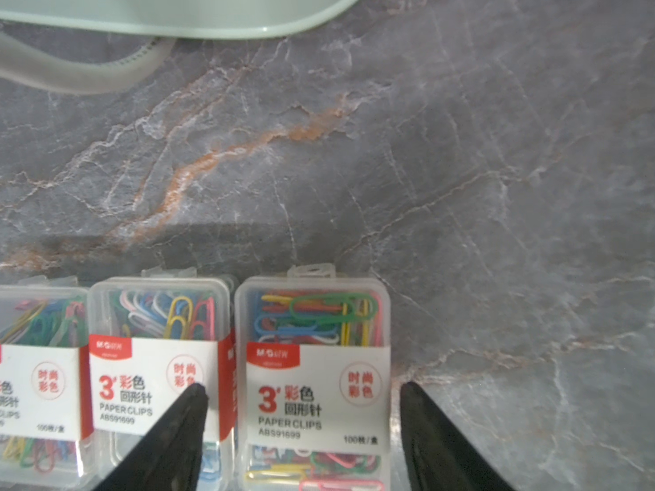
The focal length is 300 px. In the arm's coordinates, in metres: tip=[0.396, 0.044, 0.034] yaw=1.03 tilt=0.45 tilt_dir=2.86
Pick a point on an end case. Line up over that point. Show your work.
End case: pixel (313, 326)
Spot straight below the gripper: (305, 393)
Offset right in the picture ≈ 0.003 m
Offset up in the picture ≈ 0.019 m
Picture right, in the arm's axes = (cos(yaw), sin(yaw)) = (cos(1.03), sin(1.03)) = (0.515, 0.857)
Picture up, in the arm's axes = (-sin(yaw), cos(yaw)) = (-0.857, 0.515)
Move = offset right · picture right + offset up · picture up = 0.003 · (0.515, 0.857) + 0.019 · (-0.857, 0.515) = (-0.015, 0.012) m
Goal = tip + move = (0.396, 0.044) + (-0.015, 0.012) = (0.381, 0.056) m
Length of the move = √((-0.015)² + 0.012²) = 0.019 m
Already lined up (within 0.02 m)? 0.019 < 0.02, so yes
